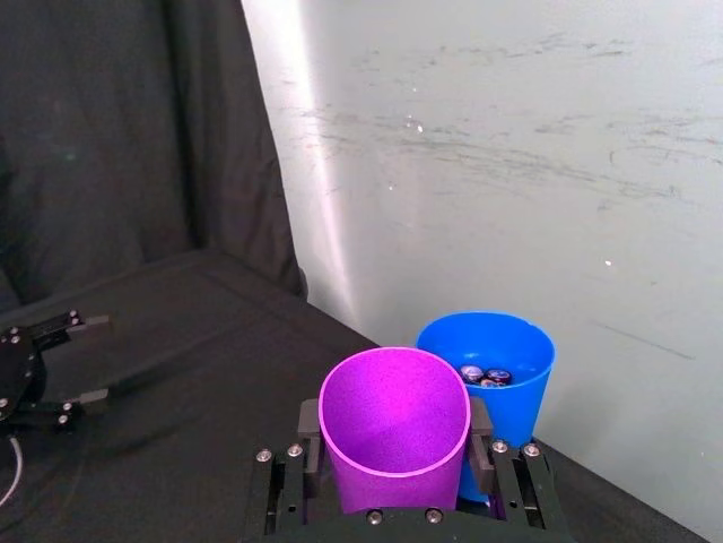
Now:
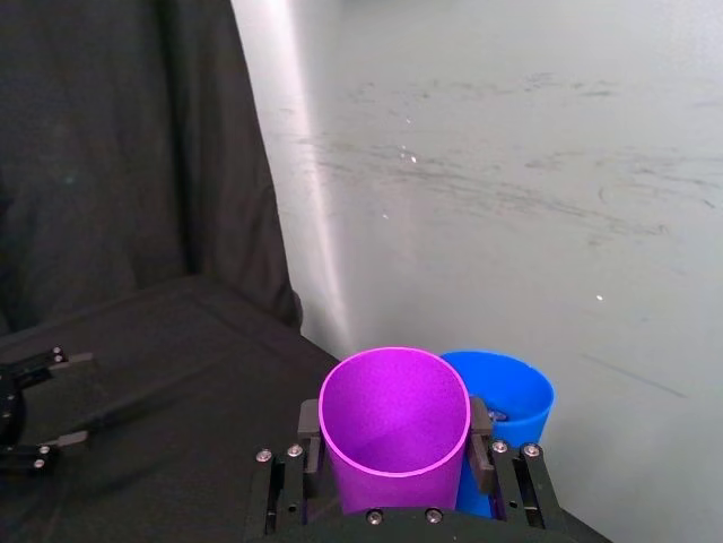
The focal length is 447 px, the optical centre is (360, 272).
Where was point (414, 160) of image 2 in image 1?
[420, 129]
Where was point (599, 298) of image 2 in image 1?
[607, 263]
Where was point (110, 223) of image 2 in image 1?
[115, 196]
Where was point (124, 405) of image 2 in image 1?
[138, 372]
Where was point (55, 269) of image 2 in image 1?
[62, 243]
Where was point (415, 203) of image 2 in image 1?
[421, 173]
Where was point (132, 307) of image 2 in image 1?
[140, 280]
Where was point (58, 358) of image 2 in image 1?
[74, 320]
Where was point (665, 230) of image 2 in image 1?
[677, 192]
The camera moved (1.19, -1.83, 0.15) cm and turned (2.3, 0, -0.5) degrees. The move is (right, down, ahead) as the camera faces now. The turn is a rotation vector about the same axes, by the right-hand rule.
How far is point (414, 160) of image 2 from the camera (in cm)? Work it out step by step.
In image 1: (420, 129)
Lens distortion: small
With the camera's turn undone = (420, 129) rotated by (-2.3, 0, 0.5) degrees = (420, 149)
Shift in y = 149 − 160 = -11 px
Pixels from centre = 149 − 272 = -123 px
Depth = (focal length × move down − pixels from centre × move ahead) ÷ shift = (447 × (-1.83) − (-123) × 0.15) ÷ (-11) = (-818.01 − (-18.45)) ÷ (-11) = -799.56 ÷ (-11) = 72.7 cm
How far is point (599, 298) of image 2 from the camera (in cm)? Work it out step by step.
In image 1: (607, 263)
Lens distortion: small
With the camera's turn undone = (607, 263) rotated by (-2.3, 0, 0.5) degrees = (607, 283)
Shift in y = 283 − 298 = -15 px
Pixels from centre = 283 − 272 = 11 px
Depth = (focal length × move down − pixels from centre × move ahead) ÷ shift = (447 × (-1.83) − 11 × 0.15) ÷ (-15) = (-818.01 − 1.65) ÷ (-15) = -819.66 ÷ (-15) = 54.6 cm
